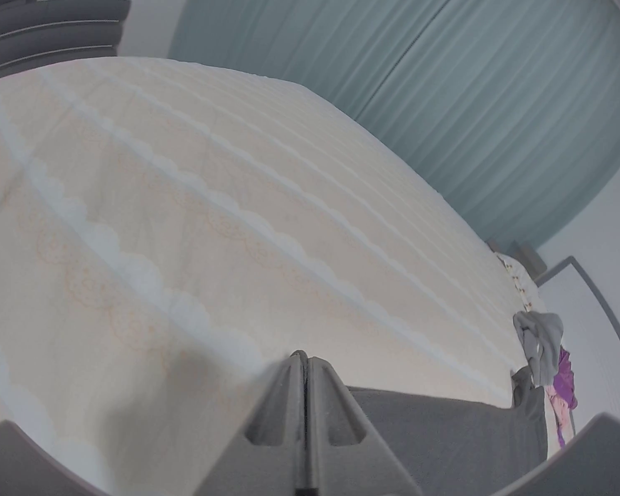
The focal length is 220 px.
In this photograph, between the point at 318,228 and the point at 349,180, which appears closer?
the point at 318,228

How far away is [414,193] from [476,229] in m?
1.16

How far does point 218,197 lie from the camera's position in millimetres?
145

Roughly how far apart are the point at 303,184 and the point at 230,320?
165 mm

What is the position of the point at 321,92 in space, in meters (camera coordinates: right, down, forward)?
(0.072, -0.923, 1.111)

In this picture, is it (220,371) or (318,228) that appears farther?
(318,228)

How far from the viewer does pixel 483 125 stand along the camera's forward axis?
902mm

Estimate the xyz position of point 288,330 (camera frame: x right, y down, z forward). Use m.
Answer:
(-0.012, 0.045, 0.114)

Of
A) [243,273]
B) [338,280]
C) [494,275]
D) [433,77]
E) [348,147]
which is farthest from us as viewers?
[433,77]

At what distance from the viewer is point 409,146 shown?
3.709 feet

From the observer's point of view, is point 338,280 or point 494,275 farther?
point 494,275

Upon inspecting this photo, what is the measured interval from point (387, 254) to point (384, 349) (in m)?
0.11

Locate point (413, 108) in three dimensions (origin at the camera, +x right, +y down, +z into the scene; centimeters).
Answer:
(57.7, -77.9, 100.3)

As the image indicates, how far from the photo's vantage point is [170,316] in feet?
0.28

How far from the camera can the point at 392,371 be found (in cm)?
13.3

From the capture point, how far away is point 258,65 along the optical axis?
3.685 feet

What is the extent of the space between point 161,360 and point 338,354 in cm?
9.5

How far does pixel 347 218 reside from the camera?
0.23 metres

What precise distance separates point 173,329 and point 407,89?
1392 millimetres

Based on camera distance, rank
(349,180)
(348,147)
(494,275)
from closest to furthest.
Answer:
(349,180) → (348,147) → (494,275)

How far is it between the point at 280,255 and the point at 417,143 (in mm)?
1311

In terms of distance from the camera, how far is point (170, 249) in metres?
0.10

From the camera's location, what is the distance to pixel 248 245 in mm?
135
